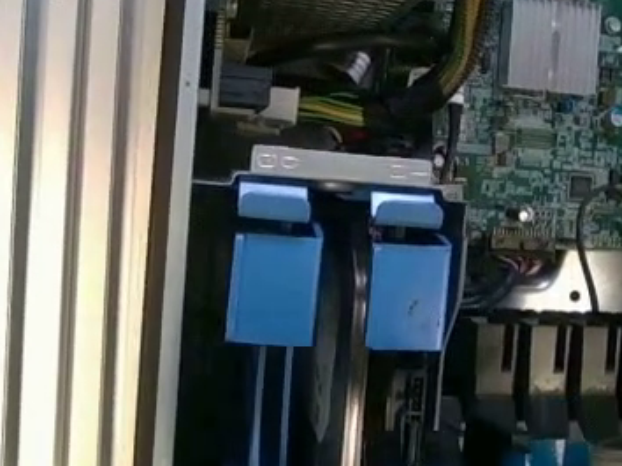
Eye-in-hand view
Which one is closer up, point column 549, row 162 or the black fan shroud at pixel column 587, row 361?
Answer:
The black fan shroud at pixel column 587, row 361.
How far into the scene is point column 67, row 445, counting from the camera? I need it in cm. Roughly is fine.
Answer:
Around 32 centimeters.
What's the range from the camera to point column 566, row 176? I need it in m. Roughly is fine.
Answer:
Around 0.31 meters.
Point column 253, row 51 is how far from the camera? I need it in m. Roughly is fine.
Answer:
Around 0.24 meters.
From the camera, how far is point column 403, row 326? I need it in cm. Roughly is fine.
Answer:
Around 17 centimeters.
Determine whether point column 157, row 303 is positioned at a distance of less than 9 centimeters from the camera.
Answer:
No.
